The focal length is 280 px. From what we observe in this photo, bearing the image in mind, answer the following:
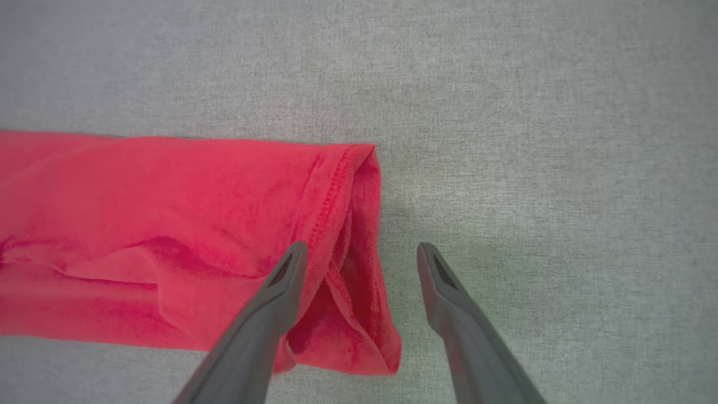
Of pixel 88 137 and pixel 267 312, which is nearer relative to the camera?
pixel 267 312

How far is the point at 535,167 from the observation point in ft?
0.46

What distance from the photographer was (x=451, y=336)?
77 mm

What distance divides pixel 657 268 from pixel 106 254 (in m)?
0.29

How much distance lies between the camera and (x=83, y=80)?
0.20 meters

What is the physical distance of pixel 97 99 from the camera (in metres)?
0.19

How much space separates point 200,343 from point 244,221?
0.07 meters

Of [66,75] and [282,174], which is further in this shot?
[66,75]

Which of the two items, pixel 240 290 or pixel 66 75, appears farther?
pixel 66 75

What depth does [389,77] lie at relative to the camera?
15.9cm

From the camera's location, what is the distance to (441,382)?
13.6cm

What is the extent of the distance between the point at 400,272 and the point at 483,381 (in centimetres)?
8.4

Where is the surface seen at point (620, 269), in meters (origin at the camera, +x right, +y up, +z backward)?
(0.126, -0.032, -0.127)

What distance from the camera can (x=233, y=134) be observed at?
0.544 feet

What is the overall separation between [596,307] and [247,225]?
176mm

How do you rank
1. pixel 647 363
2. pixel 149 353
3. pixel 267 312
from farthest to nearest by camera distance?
pixel 149 353
pixel 647 363
pixel 267 312

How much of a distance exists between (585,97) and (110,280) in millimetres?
281

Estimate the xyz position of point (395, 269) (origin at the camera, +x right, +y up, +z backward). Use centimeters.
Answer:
(2.0, -3.6, -14.5)

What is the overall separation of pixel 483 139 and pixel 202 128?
0.545 ft

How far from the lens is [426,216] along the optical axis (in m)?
0.15

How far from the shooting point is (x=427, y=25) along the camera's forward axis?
0.16 metres

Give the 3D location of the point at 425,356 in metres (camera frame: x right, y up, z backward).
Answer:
(0.034, -0.078, -0.138)

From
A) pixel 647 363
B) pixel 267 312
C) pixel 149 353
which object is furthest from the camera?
pixel 149 353
